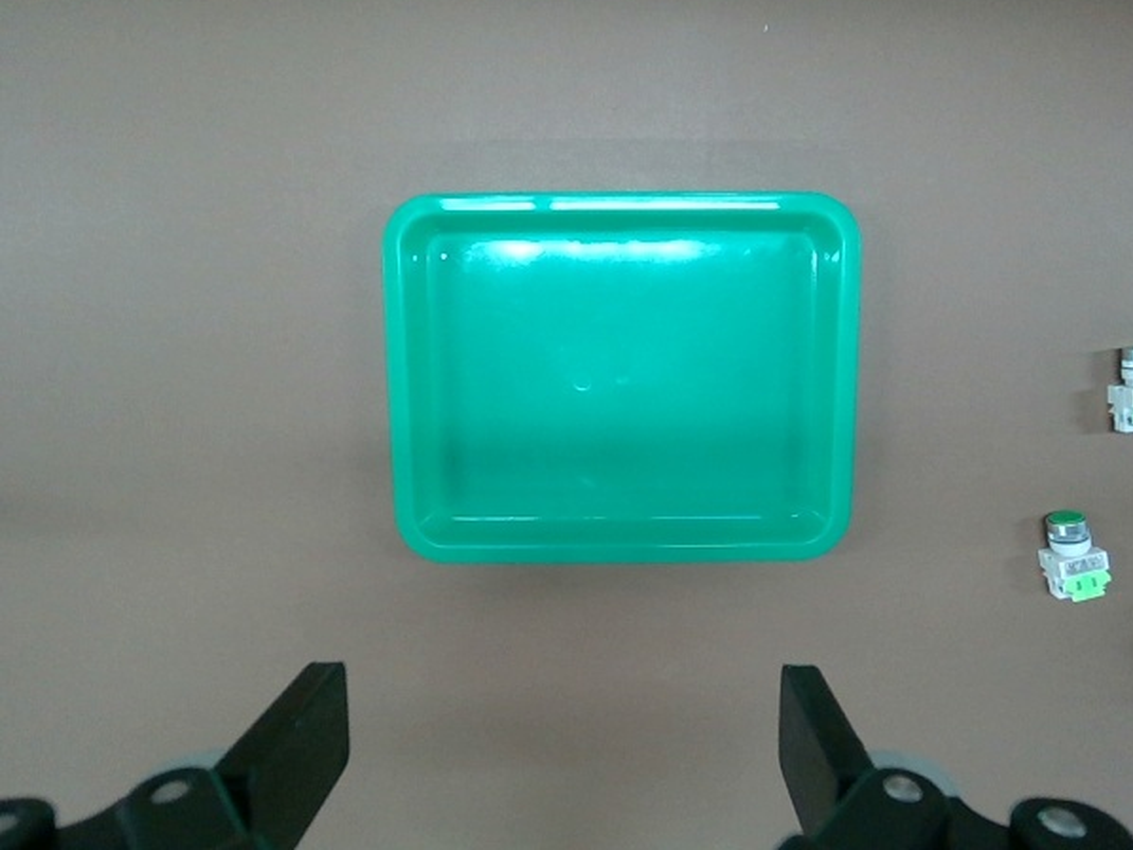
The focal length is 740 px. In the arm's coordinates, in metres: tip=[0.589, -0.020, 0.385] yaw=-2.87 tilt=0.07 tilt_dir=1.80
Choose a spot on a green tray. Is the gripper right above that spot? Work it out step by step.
Green tray: pixel (620, 368)
Going straight down, the gripper lands at: (600, 402)
Gap right in the picture ≈ 0.015 m
Gap up in the picture ≈ 0.025 m
Picture right, in the arm's axes = (cos(yaw), sin(yaw)) = (cos(-2.87), sin(-2.87)) = (-0.963, -0.268)
Picture up, in the arm's axes = (-sin(yaw), cos(yaw)) = (0.268, -0.963)
Move = gap right × picture right + gap up × picture up = 0.015 × (-0.963, -0.268) + 0.025 × (0.268, -0.963) = (-0.008, -0.028) m
New position = tip + move = (0.589, -0.020) + (-0.008, -0.028) = (0.581, -0.048) m
Distance to move = √((-0.008)² + (-0.028)²) = 0.029 m
Lined up (within 0.02 m)? 0.029 ≥ 0.02, so no
